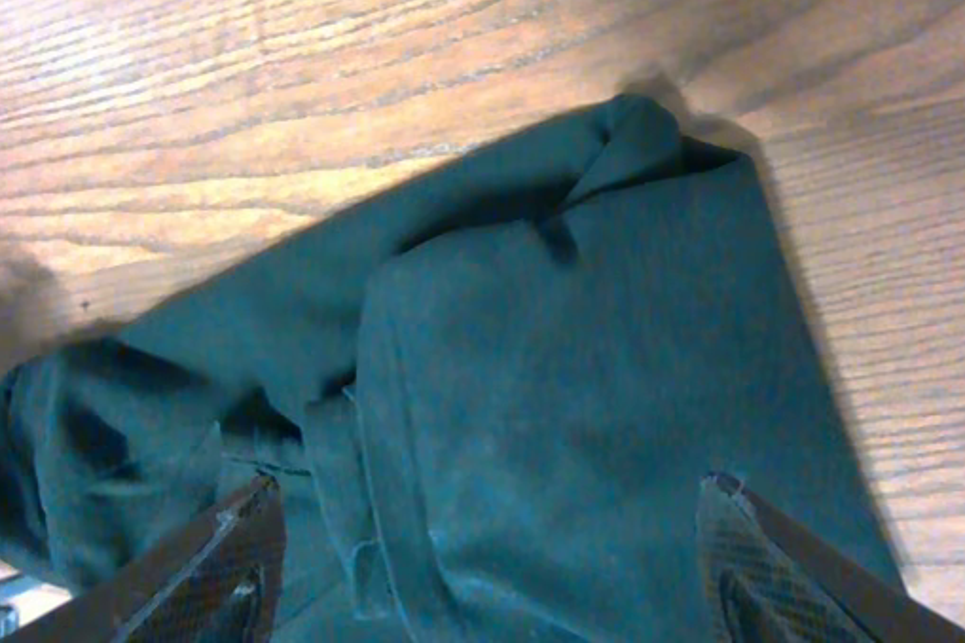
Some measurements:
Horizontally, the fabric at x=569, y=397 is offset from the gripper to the right.
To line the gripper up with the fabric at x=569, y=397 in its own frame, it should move 3.1 centimetres right and 6.4 centimetres down.
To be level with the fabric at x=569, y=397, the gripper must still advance 13.1 centimetres.
